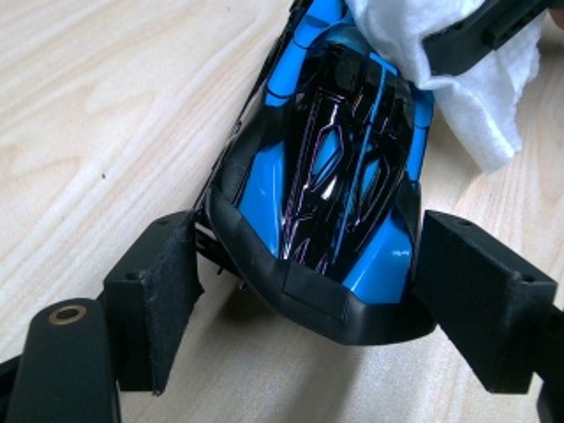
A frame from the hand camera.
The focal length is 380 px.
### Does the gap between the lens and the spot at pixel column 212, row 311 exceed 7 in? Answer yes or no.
no

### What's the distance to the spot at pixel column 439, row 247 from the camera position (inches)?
3 in

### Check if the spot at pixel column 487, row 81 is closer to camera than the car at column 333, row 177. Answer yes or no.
no

